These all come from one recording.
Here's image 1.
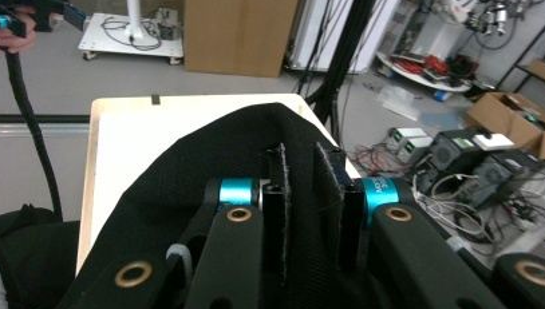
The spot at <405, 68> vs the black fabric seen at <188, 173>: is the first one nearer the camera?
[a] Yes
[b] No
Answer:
b
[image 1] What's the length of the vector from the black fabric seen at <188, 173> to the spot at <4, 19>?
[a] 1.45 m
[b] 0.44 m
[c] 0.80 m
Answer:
b
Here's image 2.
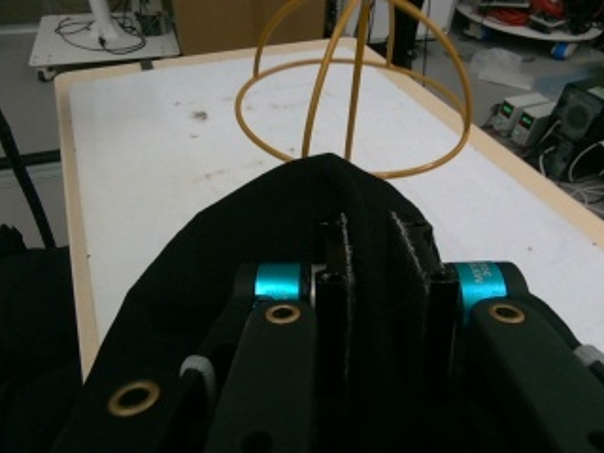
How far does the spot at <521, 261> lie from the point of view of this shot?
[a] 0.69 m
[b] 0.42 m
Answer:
b
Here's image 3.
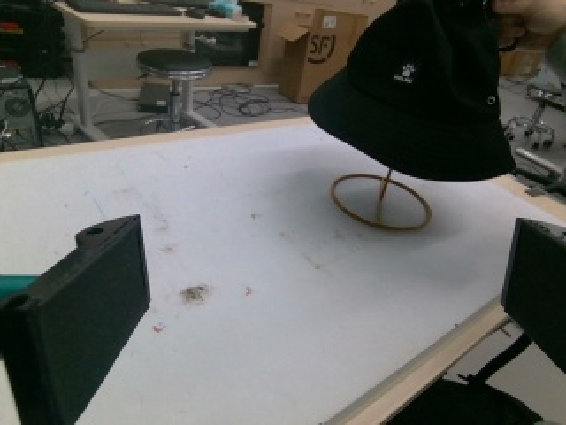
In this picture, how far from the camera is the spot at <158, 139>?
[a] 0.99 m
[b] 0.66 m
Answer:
b
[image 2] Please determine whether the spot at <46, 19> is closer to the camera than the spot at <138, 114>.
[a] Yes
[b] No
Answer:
b
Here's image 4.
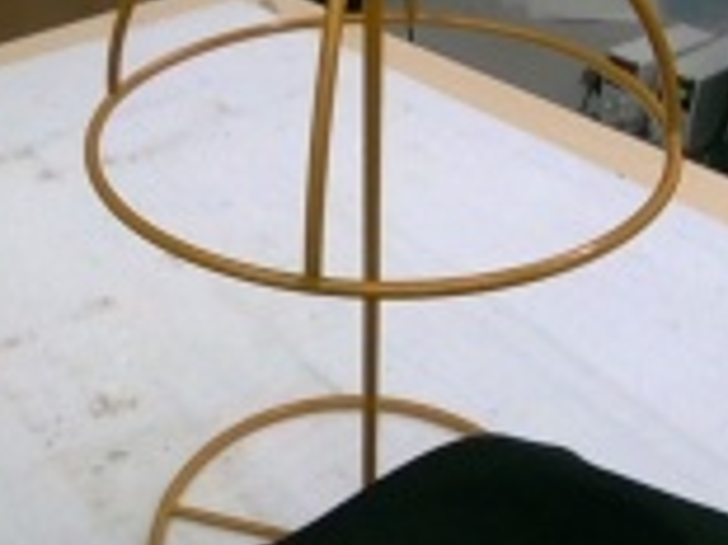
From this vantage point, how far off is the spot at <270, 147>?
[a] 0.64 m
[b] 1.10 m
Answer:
a
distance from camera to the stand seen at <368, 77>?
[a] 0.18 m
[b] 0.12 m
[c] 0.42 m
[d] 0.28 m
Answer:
d
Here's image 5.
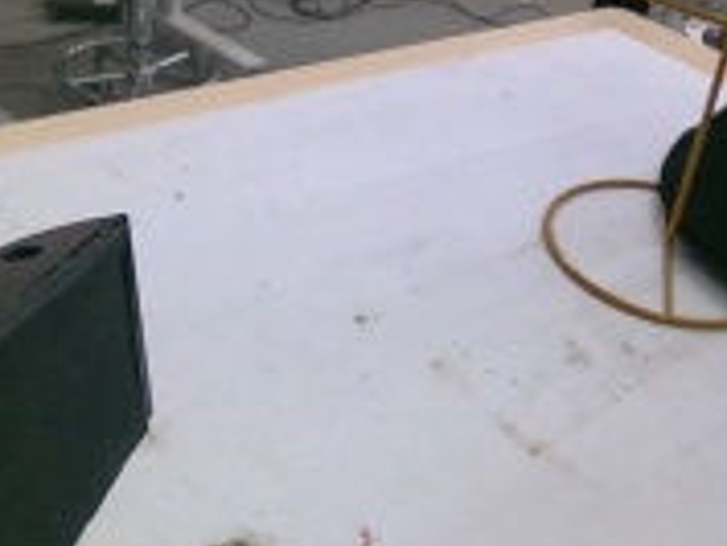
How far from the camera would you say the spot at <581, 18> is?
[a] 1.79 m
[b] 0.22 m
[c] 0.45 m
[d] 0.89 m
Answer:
d
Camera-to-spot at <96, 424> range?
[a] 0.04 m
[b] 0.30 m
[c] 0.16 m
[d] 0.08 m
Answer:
d
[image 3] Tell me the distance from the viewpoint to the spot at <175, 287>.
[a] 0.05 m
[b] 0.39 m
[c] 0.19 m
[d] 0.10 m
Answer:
b
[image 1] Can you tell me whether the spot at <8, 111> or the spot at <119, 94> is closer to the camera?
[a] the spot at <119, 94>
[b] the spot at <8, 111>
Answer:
b
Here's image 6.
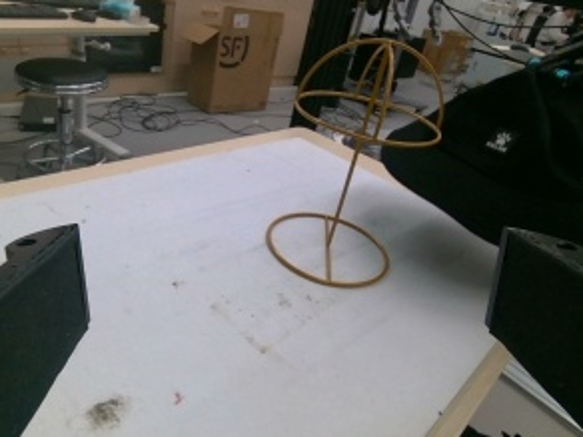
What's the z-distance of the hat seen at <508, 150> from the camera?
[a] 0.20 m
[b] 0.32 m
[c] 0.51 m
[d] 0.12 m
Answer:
c
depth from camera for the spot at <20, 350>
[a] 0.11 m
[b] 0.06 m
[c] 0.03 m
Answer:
b
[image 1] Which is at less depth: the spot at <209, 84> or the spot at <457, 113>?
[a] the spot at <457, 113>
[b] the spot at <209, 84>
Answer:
b
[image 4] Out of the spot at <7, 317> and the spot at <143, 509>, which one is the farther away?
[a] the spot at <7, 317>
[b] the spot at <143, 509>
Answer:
a
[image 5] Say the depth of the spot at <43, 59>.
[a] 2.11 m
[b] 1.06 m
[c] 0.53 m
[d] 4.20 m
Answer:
a
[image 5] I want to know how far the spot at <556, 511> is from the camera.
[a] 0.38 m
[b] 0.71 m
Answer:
a
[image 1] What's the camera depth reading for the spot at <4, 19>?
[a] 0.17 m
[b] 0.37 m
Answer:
b
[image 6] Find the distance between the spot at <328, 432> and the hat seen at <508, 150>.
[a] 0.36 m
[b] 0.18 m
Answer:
a
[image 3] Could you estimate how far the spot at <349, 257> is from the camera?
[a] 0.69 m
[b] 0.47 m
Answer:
b
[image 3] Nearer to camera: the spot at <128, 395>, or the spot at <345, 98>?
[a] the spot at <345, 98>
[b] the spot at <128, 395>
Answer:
b
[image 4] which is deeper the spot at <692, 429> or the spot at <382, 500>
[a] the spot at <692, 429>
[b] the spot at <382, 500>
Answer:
a
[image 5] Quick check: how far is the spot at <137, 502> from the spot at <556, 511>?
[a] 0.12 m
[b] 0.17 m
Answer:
b
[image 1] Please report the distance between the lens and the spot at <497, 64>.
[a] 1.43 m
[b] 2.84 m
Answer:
b
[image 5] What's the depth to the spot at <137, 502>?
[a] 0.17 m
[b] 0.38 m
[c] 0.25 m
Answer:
b
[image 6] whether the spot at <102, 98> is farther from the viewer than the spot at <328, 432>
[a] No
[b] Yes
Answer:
b
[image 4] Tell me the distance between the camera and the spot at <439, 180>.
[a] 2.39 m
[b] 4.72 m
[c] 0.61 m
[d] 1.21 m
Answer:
c
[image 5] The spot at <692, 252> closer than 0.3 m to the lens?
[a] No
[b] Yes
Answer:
a
